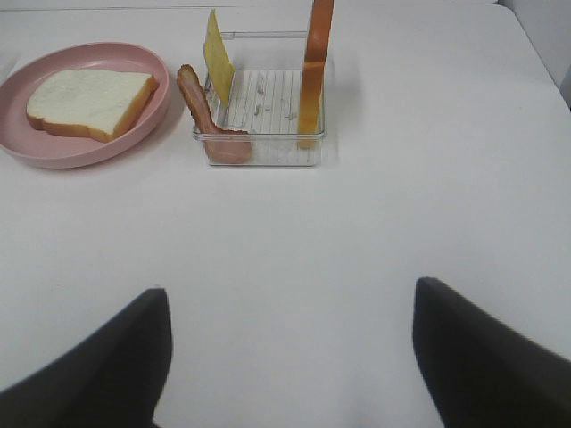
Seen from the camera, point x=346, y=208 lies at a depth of 43cm.
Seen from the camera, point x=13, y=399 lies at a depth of 7cm.
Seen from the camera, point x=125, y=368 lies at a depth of 9cm.
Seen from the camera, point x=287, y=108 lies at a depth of 53cm.
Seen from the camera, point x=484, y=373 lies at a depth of 8cm.
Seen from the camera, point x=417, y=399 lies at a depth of 32cm.
